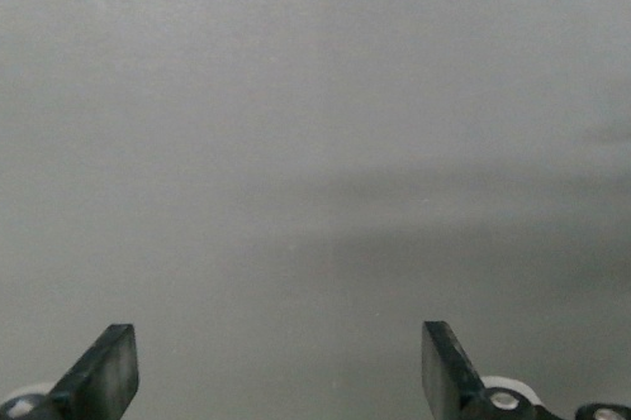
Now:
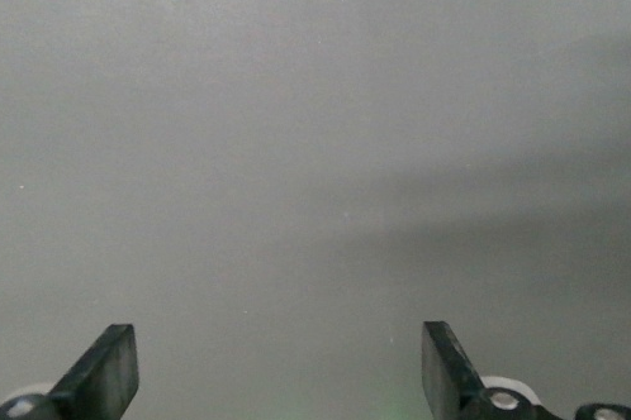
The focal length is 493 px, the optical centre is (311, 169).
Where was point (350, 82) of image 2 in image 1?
[304, 104]
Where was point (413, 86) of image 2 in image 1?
[372, 113]
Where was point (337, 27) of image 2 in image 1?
[293, 43]
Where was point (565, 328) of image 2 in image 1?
[515, 372]
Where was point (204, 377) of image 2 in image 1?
out of view
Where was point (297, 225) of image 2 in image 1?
[237, 258]
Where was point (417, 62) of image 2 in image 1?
[378, 87]
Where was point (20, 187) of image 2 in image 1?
out of view
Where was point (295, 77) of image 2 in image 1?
[244, 95]
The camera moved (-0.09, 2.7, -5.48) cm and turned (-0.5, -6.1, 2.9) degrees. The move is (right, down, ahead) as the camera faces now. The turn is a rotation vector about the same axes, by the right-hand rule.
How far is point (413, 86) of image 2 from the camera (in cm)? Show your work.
In image 1: (372, 113)
Lens distortion: small
Without the rotation = (372, 113) rotated by (0.5, 6.1, -2.9) degrees = (423, 103)
Parallax in y = 103 - 86 = 17 px
Pixels from centre = 103 - 169 = -66 px
Depth = (focal length * move down - pixels from centre * move ahead) / parallax = (493 * 2.7 - (-66) * (-5.48)) / 17 = (1331.1 - 361.68) / 17 = 969.42 / 17 = 57.0 cm
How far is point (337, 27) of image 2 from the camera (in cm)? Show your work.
In image 1: (293, 43)
Lens distortion: small
Without the rotation = (293, 43) rotated by (0.5, 6.1, -2.9) degrees = (339, 38)
Parallax in y = 38 - 27 = 11 px
Pixels from centre = 38 - 169 = -131 px
Depth = (focal length * move down - pixels from centre * move ahead) / parallax = (493 * 2.7 - (-131) * (-5.48)) / 11 = (1331.1 - 717.88) / 11 = 613.22 / 11 = 55.7 cm
